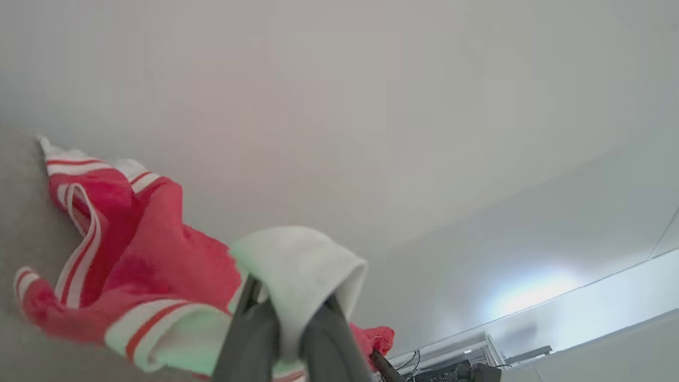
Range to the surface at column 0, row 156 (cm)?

22.4

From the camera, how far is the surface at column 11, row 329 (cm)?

16.9

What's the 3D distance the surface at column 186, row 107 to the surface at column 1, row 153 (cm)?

21.9

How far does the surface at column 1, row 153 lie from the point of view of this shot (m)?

0.226

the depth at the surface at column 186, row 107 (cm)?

42.6

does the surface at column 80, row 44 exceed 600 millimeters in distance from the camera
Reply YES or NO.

NO

